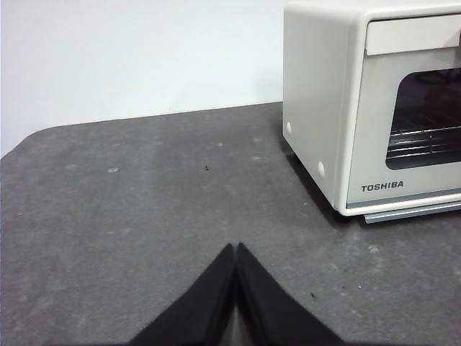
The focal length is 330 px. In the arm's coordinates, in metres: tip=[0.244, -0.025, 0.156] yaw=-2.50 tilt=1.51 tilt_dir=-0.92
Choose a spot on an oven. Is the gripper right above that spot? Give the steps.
Oven: at (339, 108)
Where the gripper would land: below the image
Offset right in the image ≈ 0.087 m
Offset up in the image ≈ 0.181 m
Image right, in the arm's axes = (cos(yaw), sin(yaw)) = (cos(-2.50), sin(-2.50)) = (-0.801, -0.598)
Image up, in the arm's axes = (-sin(yaw), cos(yaw)) = (0.598, -0.801)
Move = offset right × image right + offset up × image up = 0.087 × (-0.801, -0.598) + 0.181 × (0.598, -0.801) = (0.039, -0.197) m
Goal = tip + move = (0.244, -0.025) + (0.039, -0.197) = (0.283, -0.222) m
Length of the move = √(0.039² + (-0.197)²) = 0.201 m
Lined up (within 0.02 m)? 0.201 ≥ 0.02, so no
